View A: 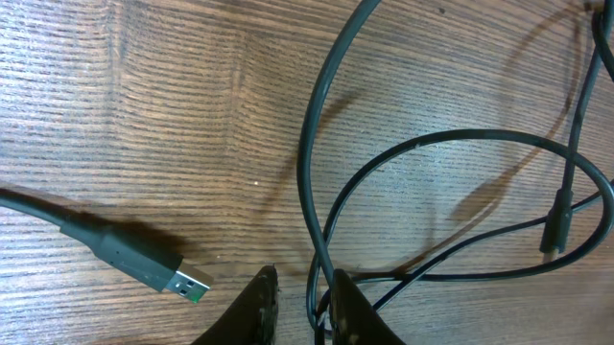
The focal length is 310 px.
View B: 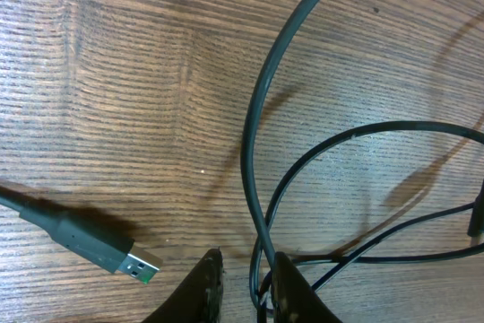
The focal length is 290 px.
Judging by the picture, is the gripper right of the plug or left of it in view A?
right
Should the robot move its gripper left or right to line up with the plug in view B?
left
